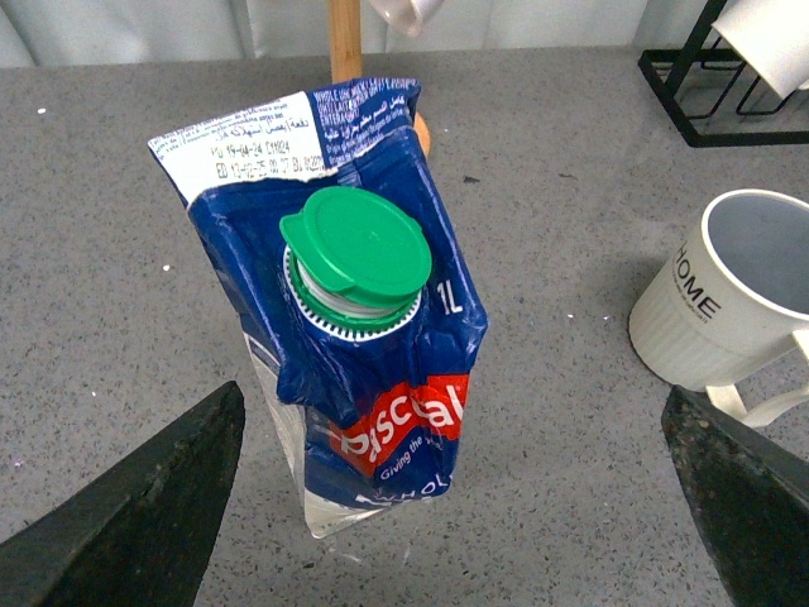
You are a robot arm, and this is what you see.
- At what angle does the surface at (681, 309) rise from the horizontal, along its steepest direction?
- 85°
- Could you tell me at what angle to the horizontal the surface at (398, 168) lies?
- 36°
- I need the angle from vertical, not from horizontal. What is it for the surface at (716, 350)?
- 5°
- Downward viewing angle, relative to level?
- 56°
